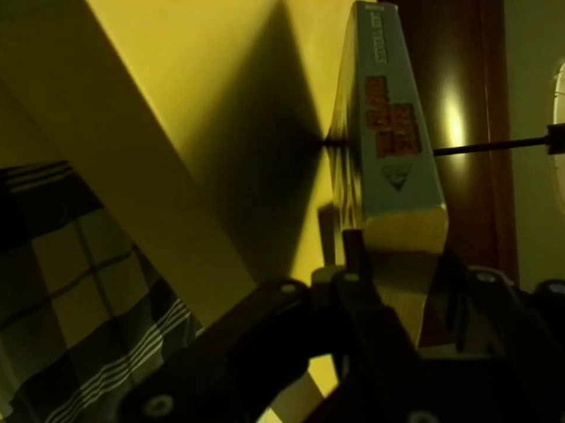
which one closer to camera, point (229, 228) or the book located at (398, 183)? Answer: the book located at (398, 183)
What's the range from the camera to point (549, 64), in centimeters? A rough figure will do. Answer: around 155 cm
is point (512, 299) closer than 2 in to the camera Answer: no
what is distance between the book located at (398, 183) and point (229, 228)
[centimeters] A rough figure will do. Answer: around 8 cm
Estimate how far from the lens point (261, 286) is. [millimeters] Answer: around 123 mm
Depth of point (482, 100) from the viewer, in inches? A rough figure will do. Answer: around 66 in
